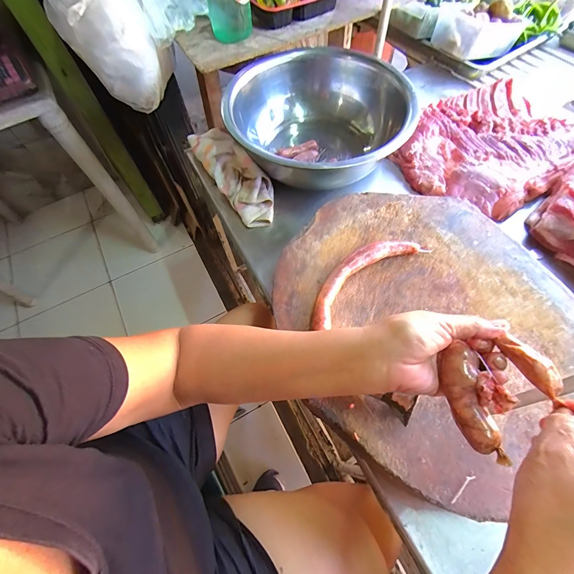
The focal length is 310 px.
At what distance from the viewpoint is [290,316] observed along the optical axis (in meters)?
0.415

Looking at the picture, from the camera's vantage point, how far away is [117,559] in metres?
0.207

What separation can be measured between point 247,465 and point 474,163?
3.363 feet

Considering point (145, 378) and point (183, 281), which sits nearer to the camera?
point (145, 378)

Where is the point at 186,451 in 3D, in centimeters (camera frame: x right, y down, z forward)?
(-15.3, 25.1, 46.7)

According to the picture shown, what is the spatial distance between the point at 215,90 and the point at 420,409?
0.938 meters

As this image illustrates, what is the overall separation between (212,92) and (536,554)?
1.055 meters

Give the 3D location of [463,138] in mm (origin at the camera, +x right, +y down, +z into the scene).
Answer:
(367, -310, 637)

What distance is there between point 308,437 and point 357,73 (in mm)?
1056

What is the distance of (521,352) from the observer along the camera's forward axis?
0.256m

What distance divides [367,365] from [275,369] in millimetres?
86

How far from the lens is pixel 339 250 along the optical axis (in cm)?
46.6

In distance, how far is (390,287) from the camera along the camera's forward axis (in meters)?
0.437

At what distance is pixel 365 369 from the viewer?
0.269 m

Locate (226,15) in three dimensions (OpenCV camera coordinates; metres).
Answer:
(-0.134, -0.595, 0.671)

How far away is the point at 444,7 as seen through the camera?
0.785 metres

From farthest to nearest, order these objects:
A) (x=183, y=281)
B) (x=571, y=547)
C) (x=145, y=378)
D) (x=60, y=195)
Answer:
(x=60, y=195) → (x=183, y=281) → (x=145, y=378) → (x=571, y=547)

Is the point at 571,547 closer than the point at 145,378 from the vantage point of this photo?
Yes

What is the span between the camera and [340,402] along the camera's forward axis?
36.2 cm

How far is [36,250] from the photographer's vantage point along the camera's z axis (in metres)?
1.418

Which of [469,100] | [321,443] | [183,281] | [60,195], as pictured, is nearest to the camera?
[469,100]

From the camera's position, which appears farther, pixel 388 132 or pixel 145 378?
pixel 388 132

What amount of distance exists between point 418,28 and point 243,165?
659 millimetres
